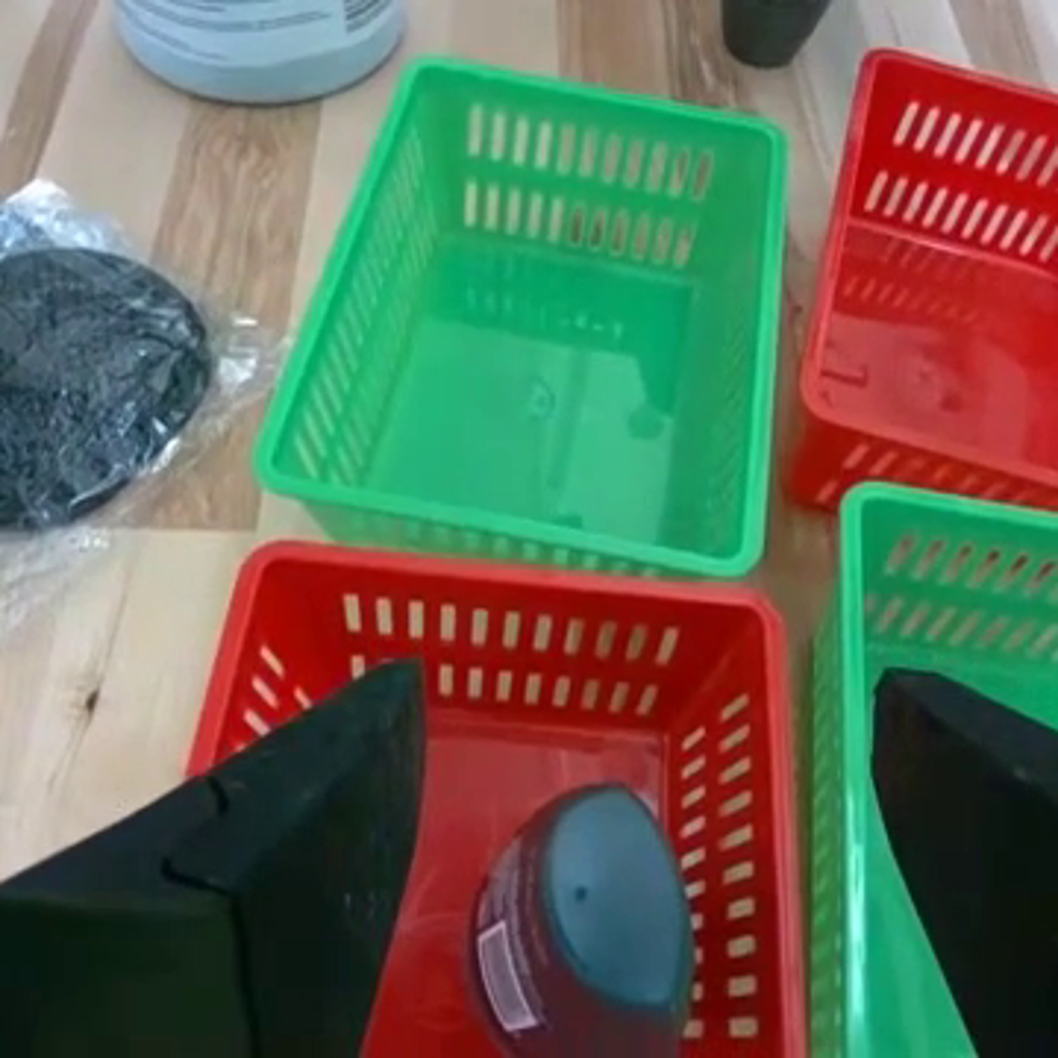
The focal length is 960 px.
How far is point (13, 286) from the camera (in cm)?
27.6
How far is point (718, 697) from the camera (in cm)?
21.6
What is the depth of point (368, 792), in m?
0.084
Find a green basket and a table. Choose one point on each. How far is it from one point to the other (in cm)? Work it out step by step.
Green basket: at (498, 177), depth ≈ 30.2 cm
Table: at (177, 636), depth ≈ 24.6 cm
Gap across the image ≈ 16.0 cm
Depth gap = 30.2 - 24.6 = 5.6 cm
Distance = √(gap across the image² + depth gap²) = √(16.0² + 5.6²) = 17.0 cm
